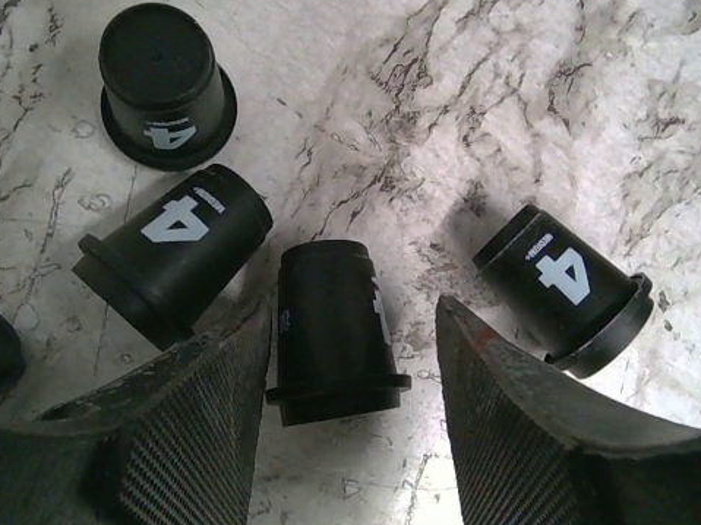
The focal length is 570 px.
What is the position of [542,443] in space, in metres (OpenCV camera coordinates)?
(0.021, 0.020, 0.063)

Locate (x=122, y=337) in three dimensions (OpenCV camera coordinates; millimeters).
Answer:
(-63, 20, 159)

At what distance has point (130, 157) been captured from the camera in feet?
0.52

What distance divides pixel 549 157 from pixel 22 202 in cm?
15.9

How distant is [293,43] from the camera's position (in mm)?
176

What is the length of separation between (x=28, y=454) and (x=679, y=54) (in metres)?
0.23

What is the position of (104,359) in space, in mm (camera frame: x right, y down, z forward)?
(-67, 26, 157)

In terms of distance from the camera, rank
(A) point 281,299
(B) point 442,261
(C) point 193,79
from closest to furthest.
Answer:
(C) point 193,79 → (A) point 281,299 → (B) point 442,261

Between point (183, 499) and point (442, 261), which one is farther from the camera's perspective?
point (442, 261)

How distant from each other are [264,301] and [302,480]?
2.16 inches

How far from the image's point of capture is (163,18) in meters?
0.13

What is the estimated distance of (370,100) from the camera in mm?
178

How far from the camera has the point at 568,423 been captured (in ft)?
0.23

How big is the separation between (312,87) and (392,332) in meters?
0.08

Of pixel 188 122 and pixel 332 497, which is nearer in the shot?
pixel 188 122

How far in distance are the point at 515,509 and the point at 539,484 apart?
0.040 ft

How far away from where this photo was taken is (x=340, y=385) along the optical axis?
0.433ft

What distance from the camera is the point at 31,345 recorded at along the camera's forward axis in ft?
0.51

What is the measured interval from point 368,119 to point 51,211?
0.10 m

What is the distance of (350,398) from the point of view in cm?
13.4

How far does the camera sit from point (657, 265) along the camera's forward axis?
186 mm

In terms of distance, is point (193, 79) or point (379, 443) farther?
point (379, 443)

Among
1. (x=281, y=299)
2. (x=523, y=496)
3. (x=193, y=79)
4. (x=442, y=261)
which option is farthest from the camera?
(x=442, y=261)
